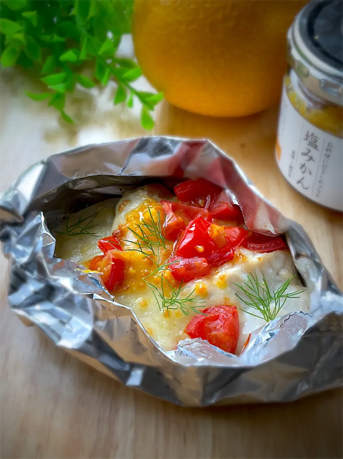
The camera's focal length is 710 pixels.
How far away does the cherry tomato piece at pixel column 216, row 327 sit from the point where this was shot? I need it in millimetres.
336 mm
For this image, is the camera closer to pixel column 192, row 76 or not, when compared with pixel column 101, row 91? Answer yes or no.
yes
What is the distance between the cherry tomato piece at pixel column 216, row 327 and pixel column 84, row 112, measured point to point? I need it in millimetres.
210 mm
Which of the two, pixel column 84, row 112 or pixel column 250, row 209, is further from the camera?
pixel column 84, row 112
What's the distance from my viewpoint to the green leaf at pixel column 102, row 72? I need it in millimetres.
456 mm
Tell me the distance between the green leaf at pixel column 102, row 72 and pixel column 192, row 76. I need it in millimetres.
65 mm
